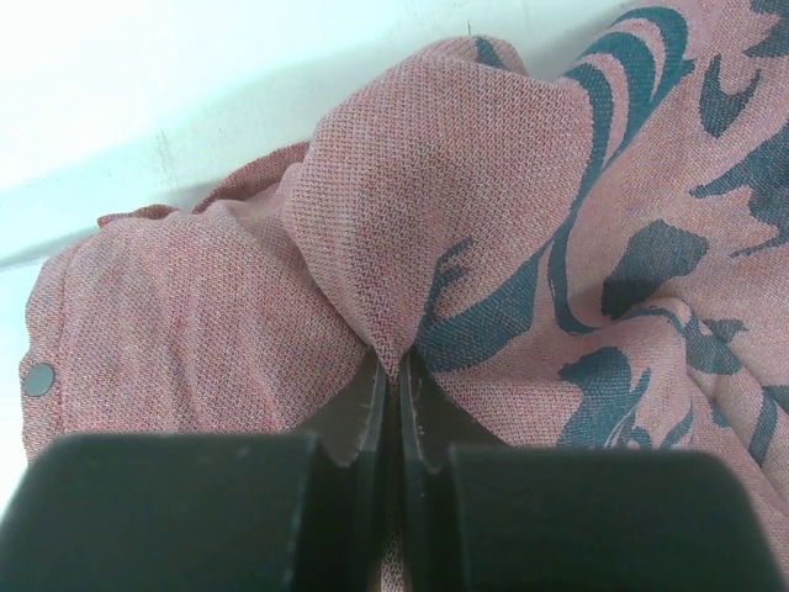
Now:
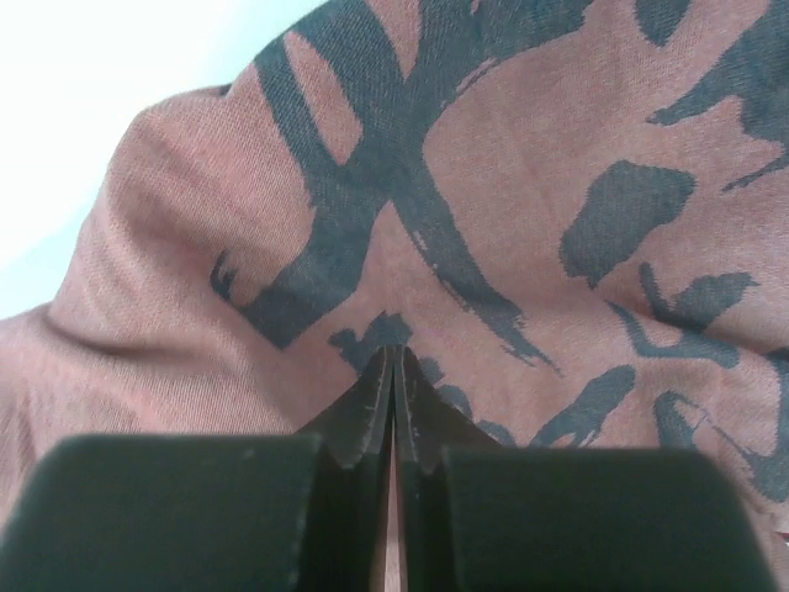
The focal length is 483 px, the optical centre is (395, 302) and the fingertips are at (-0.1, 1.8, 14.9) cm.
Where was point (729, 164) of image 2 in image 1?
[737, 237]
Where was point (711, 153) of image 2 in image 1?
[724, 226]
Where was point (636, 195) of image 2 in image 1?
[661, 249]
